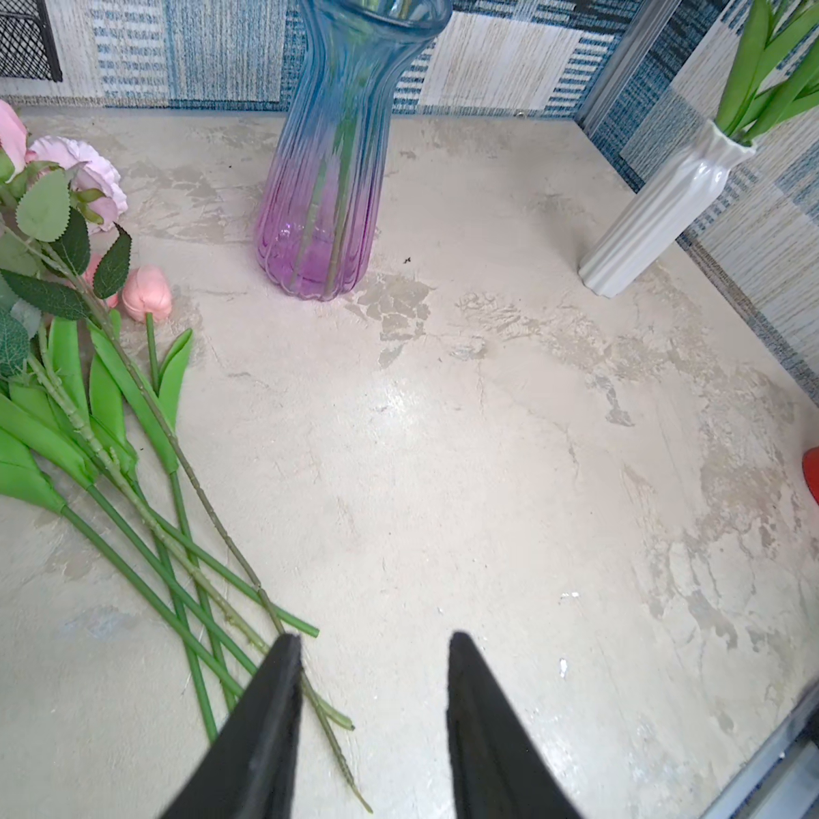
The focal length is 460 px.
What's the white vase's width in centimetres? A rough figure will do. Answer in JSON.
=> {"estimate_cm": 6}
Need the farther of the white vase and the pink flower located at 52,149 from the camera. Answer in JSON.
=> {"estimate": "white vase"}
